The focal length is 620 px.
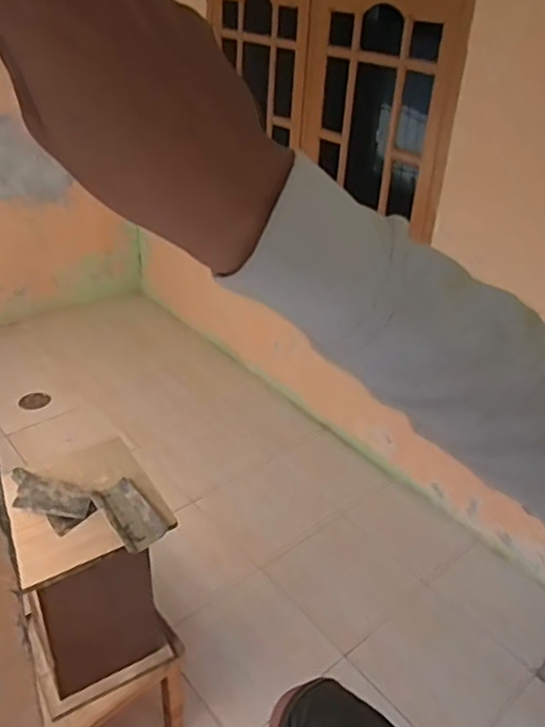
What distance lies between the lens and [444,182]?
6.433 feet

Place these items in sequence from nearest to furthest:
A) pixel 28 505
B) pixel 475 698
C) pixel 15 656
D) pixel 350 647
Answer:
1. pixel 15 656
2. pixel 28 505
3. pixel 475 698
4. pixel 350 647

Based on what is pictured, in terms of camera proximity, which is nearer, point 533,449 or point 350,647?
point 533,449

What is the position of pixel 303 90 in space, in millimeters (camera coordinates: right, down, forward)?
(123, -1083, 2395)

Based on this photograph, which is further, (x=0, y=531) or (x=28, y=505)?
(x=28, y=505)

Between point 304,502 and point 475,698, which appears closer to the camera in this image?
point 475,698

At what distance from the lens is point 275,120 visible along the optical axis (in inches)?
101.50

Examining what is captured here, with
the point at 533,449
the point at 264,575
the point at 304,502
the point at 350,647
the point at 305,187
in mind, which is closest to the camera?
the point at 305,187

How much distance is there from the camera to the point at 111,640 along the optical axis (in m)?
1.42

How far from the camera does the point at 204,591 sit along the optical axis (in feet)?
7.28

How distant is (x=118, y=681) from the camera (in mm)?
1438

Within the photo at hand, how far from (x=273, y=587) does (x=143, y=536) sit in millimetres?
903

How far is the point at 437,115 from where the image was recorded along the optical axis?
1931mm

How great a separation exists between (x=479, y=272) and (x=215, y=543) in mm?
1300

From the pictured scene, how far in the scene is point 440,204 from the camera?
1986 millimetres

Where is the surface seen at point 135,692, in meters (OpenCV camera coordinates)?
(-0.302, 0.727, 1.457)

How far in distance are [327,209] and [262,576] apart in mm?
1959

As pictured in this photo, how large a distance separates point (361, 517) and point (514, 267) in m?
1.01

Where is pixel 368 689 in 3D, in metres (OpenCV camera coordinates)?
(0.270, 0.903, 1.802)

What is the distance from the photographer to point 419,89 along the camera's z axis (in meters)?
1.99

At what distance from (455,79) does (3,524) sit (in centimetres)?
186.8

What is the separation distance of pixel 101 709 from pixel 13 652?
109.7 centimetres

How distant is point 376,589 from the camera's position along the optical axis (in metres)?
1.86
